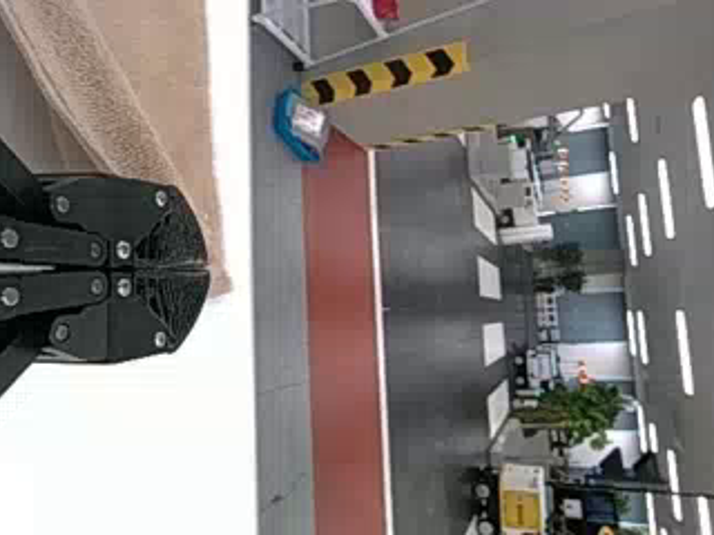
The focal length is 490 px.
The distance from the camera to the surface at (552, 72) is 2.12 meters.
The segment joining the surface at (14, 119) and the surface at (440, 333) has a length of 4.31 meters.
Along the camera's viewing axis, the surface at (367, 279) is 2.95 meters out.
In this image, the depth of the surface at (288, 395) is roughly 2.05 meters.
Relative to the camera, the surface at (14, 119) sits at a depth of 0.31 meters.
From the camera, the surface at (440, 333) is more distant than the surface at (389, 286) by 1.12 meters.
